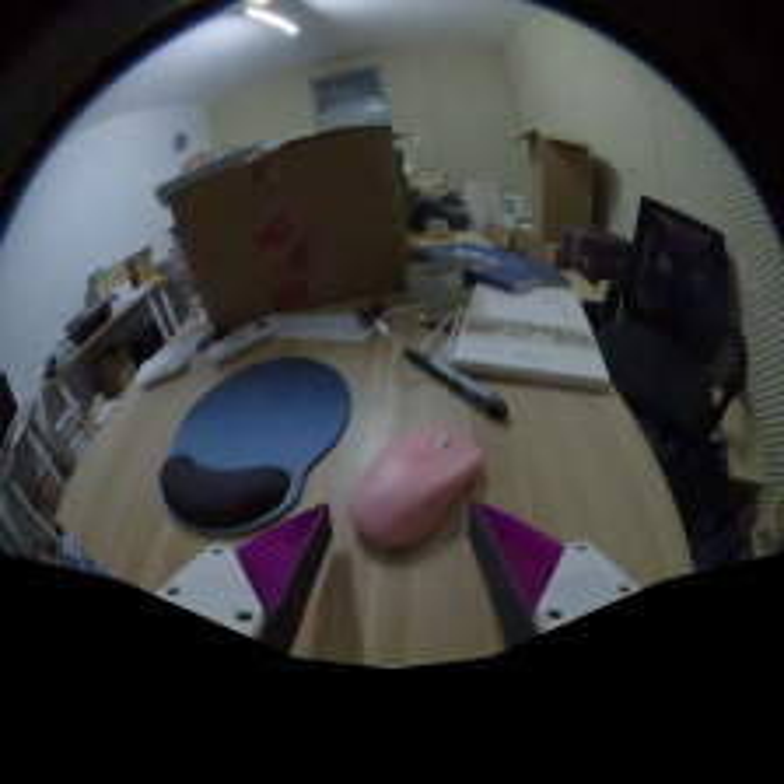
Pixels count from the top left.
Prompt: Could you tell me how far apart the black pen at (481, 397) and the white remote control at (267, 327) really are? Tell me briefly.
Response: 0.360 meters or so.

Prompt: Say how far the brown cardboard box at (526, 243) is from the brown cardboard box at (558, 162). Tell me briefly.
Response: About 0.791 meters apart.

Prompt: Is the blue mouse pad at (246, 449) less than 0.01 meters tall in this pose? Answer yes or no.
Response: No

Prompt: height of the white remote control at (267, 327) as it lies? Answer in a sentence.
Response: Its top is 0.018 meters up.

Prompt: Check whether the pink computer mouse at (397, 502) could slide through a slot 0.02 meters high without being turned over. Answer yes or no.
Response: No

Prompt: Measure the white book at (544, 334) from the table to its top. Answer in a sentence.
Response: Its top is 0.017 meters up.

